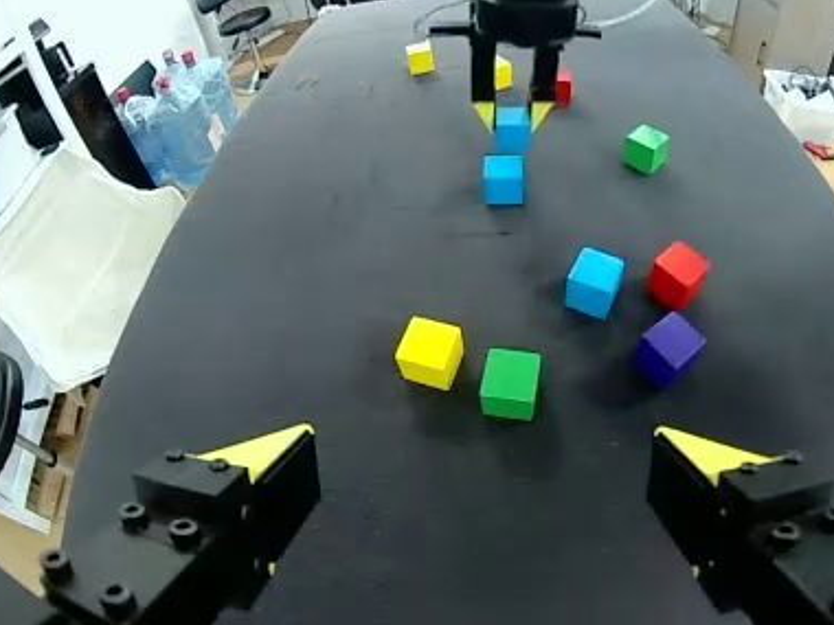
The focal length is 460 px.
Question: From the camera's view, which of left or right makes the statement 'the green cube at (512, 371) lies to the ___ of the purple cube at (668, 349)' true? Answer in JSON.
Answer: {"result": "left"}

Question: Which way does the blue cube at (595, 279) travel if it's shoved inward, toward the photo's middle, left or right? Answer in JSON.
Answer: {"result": "left"}

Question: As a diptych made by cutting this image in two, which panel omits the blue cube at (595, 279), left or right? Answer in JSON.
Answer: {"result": "left"}

